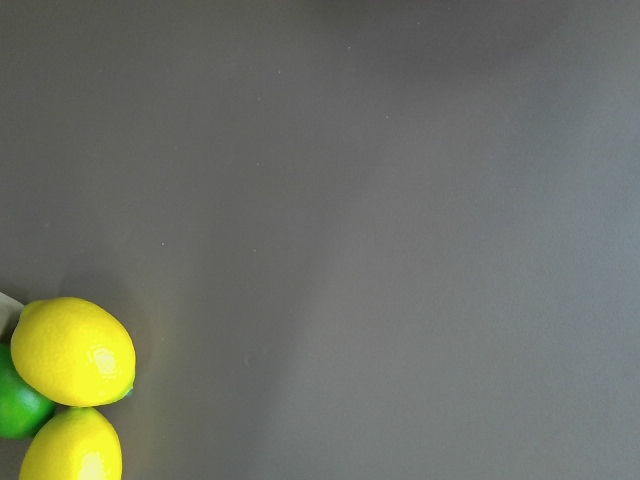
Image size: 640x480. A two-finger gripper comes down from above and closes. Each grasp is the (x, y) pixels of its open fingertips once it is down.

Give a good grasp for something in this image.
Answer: [[79, 408], [87, 289]]

